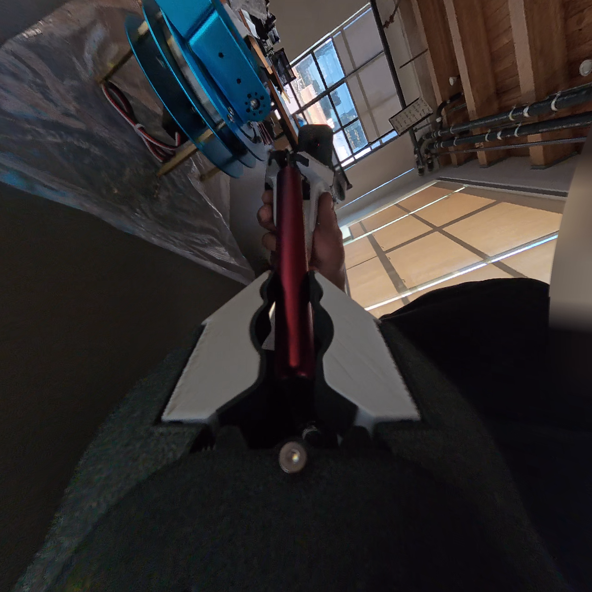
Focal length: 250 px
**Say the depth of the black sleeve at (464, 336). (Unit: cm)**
27.4 centimetres

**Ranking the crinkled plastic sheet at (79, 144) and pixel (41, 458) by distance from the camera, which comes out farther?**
The crinkled plastic sheet at (79, 144)

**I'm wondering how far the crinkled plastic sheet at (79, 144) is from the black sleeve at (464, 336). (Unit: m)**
0.364 metres

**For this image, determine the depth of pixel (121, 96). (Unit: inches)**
7.6 inches

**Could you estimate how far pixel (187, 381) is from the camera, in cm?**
7.2 centimetres

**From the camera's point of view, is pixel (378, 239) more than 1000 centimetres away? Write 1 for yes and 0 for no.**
0

